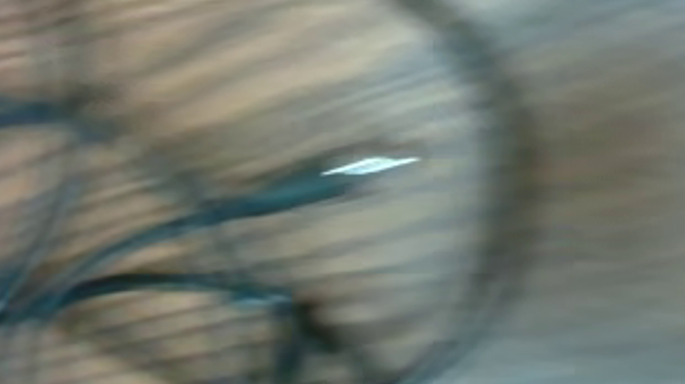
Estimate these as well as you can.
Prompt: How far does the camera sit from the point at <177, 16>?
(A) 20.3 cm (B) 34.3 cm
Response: A

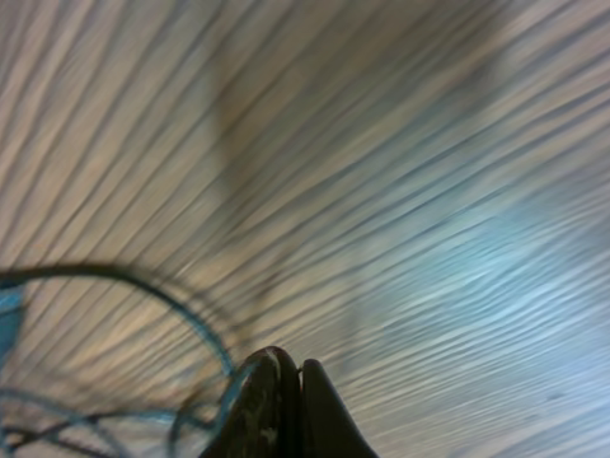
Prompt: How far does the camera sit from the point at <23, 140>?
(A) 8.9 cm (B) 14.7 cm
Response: B

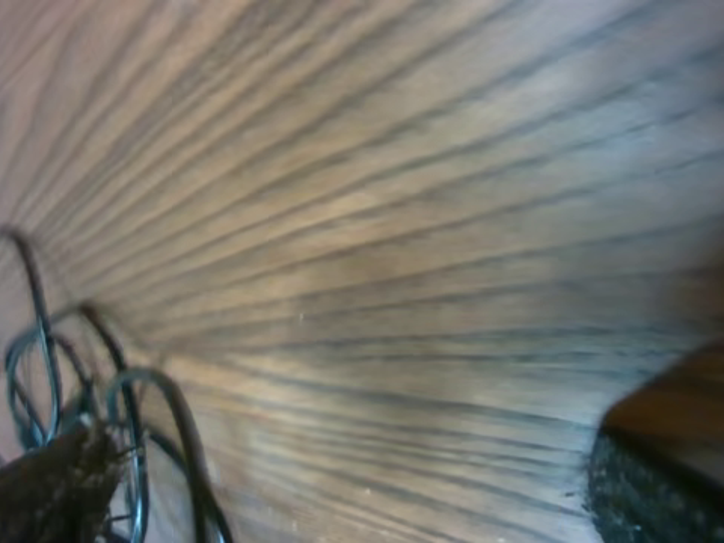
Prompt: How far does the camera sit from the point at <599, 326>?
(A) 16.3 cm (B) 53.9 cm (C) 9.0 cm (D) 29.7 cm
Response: C

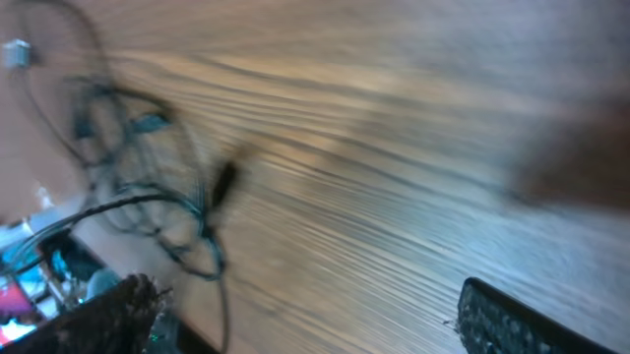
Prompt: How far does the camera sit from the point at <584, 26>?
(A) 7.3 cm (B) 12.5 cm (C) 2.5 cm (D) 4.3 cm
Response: A

